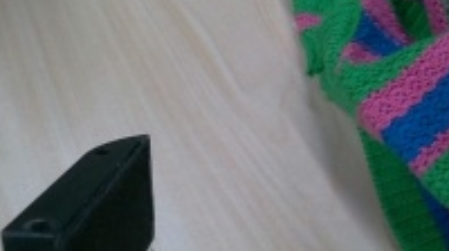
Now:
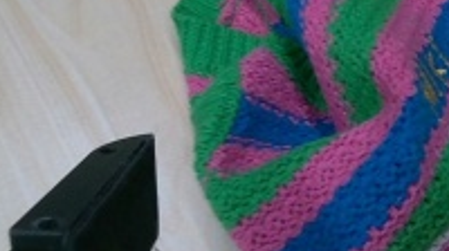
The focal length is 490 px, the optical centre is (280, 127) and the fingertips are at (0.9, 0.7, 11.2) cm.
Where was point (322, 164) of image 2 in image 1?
[438, 50]
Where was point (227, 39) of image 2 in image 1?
out of view
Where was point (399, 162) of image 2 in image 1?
out of view
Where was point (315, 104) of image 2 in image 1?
[411, 33]
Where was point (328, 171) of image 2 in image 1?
[444, 54]
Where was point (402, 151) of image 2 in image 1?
out of view
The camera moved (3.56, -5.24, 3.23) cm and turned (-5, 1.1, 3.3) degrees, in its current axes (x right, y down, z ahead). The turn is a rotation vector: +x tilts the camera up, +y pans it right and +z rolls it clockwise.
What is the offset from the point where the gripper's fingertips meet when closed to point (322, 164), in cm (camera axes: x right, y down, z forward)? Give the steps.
In image 1: (438, 50)
Lens distortion: small
Without the rotation = (438, 50) rotated by (5, -1.1, -3.3) degrees = (425, -3)
Shift in y = -3 - 164 = -167 px
Pixels from centre = -3 - 127 = -130 px
Depth = (focal length · move down - pixels from centre · move ahead) / shift = (490 · (-5.24) - (-130) · 3.23) / (-167) = (-2567.6 - (-419.9)) / (-167) = -2147.7 / (-167) = 12.9 cm
Right of the camera = (x - centre x) · depth / focal length = (322 - 280) · 12.9 / 490 = 1.1 cm
Down from the camera = (y - centre y) · depth / focal length = (164 - 127) · 12.9 / 490 = 1.0 cm
Offset = (right, down, depth) - fingertips = (1.1, 1.0, 12.9) - (0.9, 0.7, 11.2) = (0.2, 0.3, 1.7) cm
Between the fingers? maybe
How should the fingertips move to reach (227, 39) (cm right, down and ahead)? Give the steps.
In image 1: out of view, so can't triangulate
Estimated depth ≈ 19.1 cm
Right of the camera = (x - centre x) · depth / focal length = (227 - 280) · 19.1 / 490 = -2.1 cm
Down from the camera = (y - centre y) · depth / focal length = (39 - 127) · 19.1 / 490 = -3.4 cm
Offset = (right, down, depth) - fingertips = (-2.1, -3.4, 19.1) - (0.9, 0.7, 11.2) = (-3.0, -4.1, 7.9) cm
Between the fingers? no
